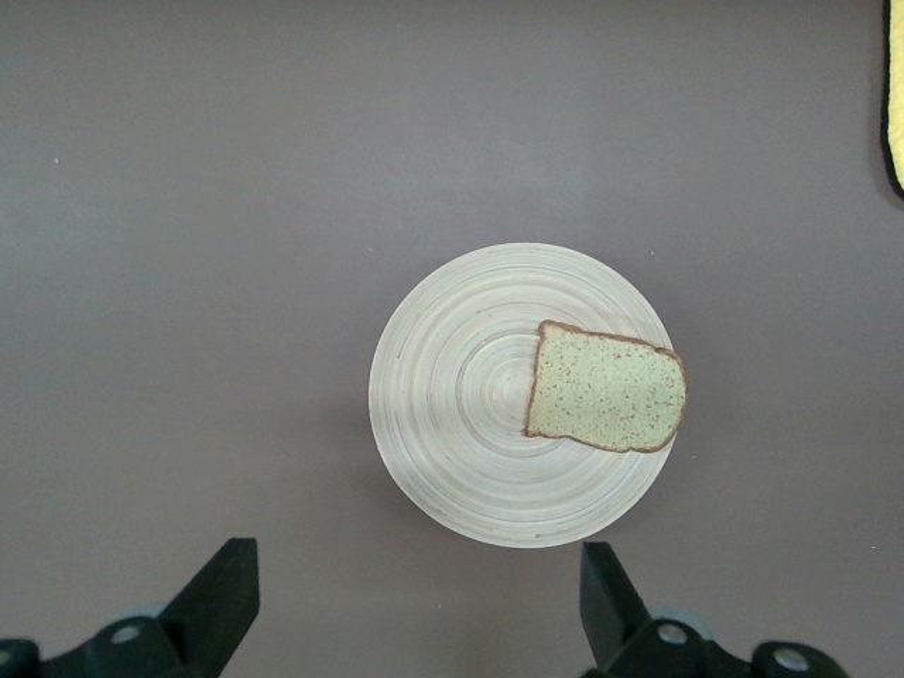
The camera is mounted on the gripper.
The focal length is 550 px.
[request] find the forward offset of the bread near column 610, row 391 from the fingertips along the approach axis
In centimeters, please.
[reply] 35 cm
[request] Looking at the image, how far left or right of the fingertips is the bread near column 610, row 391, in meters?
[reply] 0.15 m to the right
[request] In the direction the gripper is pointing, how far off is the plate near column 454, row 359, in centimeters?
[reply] 39 cm
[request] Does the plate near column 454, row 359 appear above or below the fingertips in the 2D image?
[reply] above
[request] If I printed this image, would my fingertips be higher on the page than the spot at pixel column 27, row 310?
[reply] no
